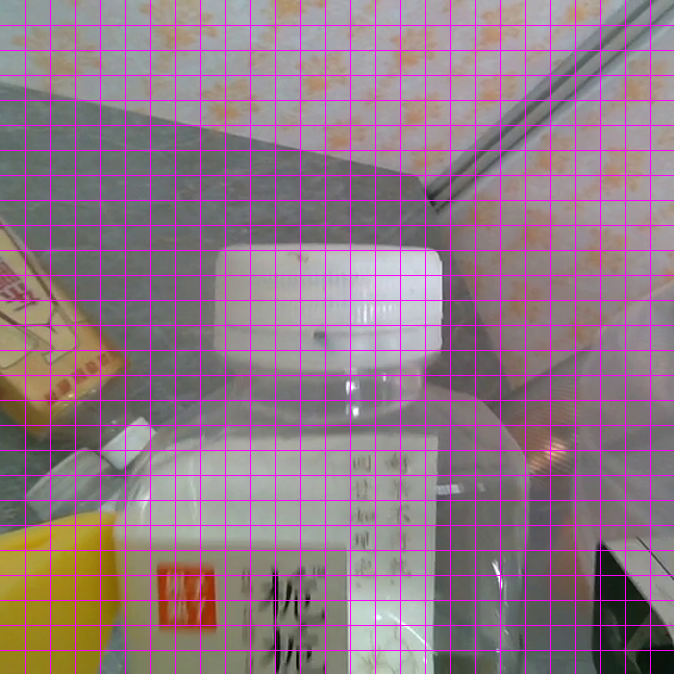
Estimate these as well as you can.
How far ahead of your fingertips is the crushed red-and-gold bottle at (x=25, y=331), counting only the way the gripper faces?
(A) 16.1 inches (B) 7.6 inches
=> (B) 7.6 inches
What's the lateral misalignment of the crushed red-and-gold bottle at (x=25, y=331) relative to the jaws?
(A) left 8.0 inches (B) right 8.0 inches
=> (A) left 8.0 inches
